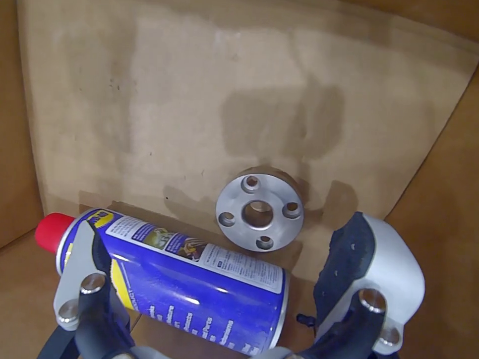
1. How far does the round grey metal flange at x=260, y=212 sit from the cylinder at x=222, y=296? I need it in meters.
The round grey metal flange at x=260, y=212 lies at a distance from the cylinder at x=222, y=296 of about 0.056 m.
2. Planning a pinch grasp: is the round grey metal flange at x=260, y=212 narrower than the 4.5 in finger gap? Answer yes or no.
Yes
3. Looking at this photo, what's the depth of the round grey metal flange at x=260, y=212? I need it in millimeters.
The round grey metal flange at x=260, y=212 sits 150 mm from the camera.
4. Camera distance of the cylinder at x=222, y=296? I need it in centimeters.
Measured from the camera, the cylinder at x=222, y=296 is 14.2 cm away.
